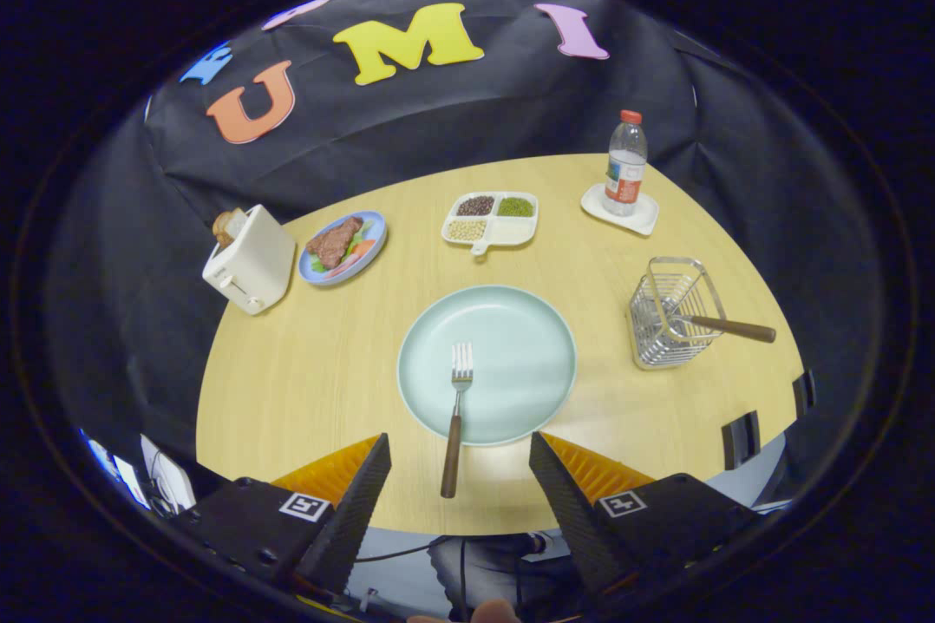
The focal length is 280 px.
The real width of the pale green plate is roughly 0.200 m.
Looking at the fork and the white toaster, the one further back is the white toaster.
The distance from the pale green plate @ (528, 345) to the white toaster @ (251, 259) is 0.476 m.
